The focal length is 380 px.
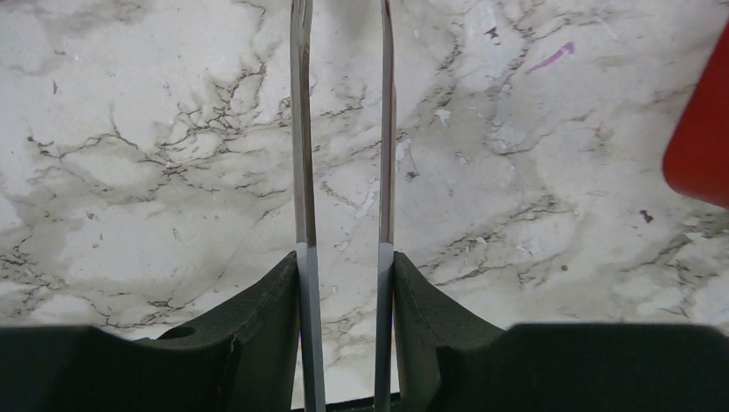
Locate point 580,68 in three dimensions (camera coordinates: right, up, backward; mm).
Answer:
(112, 71, -196)

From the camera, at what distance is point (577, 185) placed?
0.213m

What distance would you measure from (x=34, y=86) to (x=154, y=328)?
0.529 ft

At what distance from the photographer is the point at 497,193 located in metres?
0.216

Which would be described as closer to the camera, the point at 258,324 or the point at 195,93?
the point at 258,324

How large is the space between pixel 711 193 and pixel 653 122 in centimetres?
4.7

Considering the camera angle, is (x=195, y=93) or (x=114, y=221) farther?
(x=114, y=221)

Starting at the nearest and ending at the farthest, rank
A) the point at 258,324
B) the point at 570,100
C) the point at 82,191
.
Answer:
the point at 258,324, the point at 570,100, the point at 82,191

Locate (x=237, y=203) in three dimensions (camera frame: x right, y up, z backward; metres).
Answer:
(-0.076, 0.001, -0.226)

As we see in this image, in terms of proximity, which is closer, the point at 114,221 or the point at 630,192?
the point at 630,192

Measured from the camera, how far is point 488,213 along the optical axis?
220mm

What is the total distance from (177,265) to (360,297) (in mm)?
118

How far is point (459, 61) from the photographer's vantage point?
0.198m

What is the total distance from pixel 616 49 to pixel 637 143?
0.051 meters

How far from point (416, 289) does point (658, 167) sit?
0.188 metres

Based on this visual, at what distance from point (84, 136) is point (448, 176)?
0.693 feet

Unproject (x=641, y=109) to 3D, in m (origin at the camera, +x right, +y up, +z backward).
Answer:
(0.147, 0.051, -0.200)

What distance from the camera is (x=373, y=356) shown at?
251mm

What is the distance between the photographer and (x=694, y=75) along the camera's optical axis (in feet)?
0.636

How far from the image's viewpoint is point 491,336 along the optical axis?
2.65 inches

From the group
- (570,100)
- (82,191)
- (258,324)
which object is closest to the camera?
(258,324)

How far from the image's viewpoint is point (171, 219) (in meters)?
0.231

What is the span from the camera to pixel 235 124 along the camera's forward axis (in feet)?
0.698
